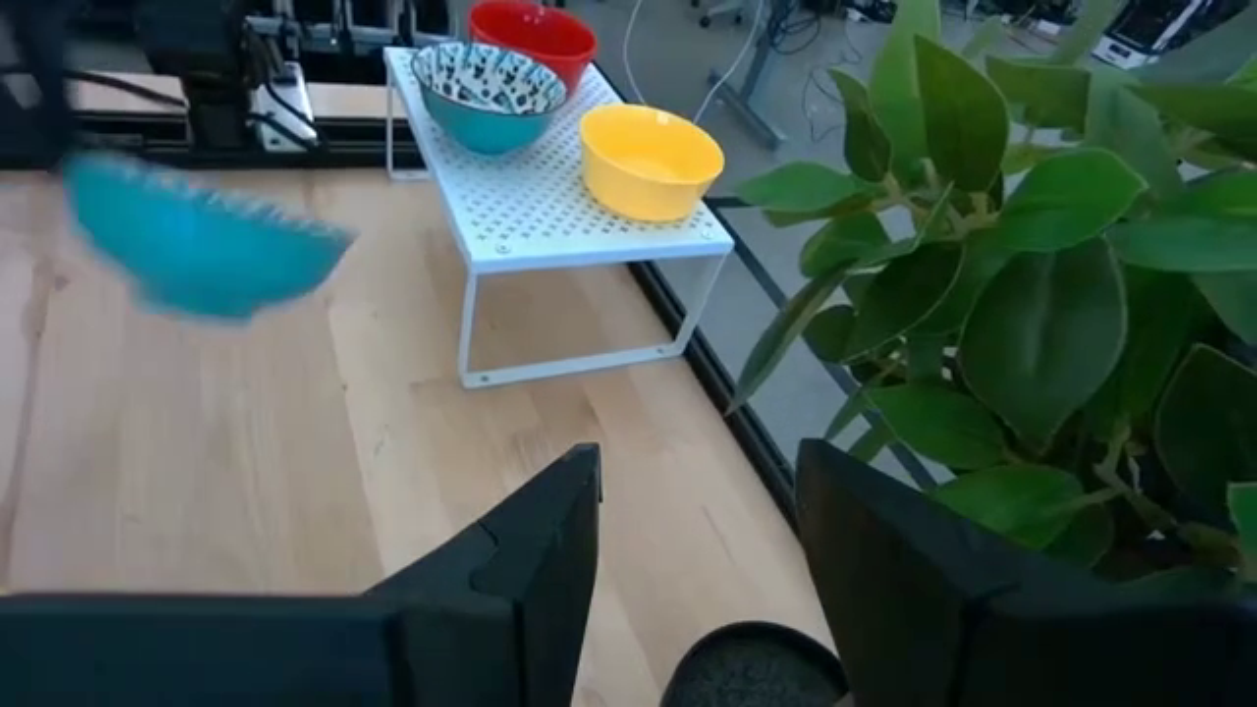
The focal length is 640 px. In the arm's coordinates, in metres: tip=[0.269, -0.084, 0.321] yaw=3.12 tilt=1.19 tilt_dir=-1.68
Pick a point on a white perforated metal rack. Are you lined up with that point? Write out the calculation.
White perforated metal rack: at (531, 222)
Going straight down, the gripper lands: below the image
Error right in the image ≈ -0.049 m
Error up in the image ≈ 0.343 m
Image right, in the arm's axes = (cos(yaw), sin(yaw)) = (cos(3.12), sin(3.12)) = (-1.000, 0.022)
Image up, in the arm's axes = (-sin(yaw), cos(yaw)) = (-0.022, -1.000)
Move = error right × image right + error up × image up = -0.049 × (-1.000, 0.022) + 0.343 × (-0.022, -1.000) = (0.041, -0.344) m
Target = tip + move = (0.269, -0.084) + (0.041, -0.344) = (0.310, -0.428) m
Distance to move = √(0.041² + (-0.344)²) = 0.346 m
Lined up (within 0.02 m)? 0.346 ≥ 0.02, so no
